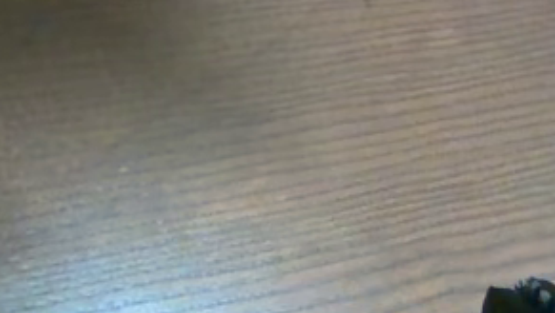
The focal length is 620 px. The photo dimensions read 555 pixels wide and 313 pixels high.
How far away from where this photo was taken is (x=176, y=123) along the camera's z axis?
0.218 m

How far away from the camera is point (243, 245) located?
225mm

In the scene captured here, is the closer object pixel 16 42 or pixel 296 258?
pixel 16 42

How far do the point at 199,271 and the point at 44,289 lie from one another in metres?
0.052

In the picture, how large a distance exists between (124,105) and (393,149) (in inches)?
4.20

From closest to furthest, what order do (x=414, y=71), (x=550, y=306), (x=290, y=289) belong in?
(x=550, y=306) < (x=290, y=289) < (x=414, y=71)

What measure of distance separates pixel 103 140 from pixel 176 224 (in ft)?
0.126

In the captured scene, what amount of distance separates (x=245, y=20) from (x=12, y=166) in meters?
0.098

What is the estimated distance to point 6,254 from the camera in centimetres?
19.5

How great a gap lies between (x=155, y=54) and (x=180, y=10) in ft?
0.062

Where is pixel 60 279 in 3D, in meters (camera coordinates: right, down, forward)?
(-0.072, 0.040, 0.202)

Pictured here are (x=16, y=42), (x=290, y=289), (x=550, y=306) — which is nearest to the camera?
(x=550, y=306)

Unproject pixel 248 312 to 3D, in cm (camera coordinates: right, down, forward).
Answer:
(-1.1, 5.5, 22.5)

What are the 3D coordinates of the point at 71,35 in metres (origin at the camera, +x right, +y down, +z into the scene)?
(-0.071, -0.042, 0.205)

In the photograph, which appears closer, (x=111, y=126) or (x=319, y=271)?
(x=111, y=126)

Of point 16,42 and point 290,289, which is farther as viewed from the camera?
point 290,289

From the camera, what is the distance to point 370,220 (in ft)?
0.804

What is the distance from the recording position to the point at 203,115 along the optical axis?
0.222 metres

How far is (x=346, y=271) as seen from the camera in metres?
0.240

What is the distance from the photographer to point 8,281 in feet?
0.641

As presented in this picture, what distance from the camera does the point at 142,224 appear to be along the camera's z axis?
21.2 cm

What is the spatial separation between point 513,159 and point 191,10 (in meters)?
0.149

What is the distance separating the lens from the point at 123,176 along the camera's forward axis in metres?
0.210
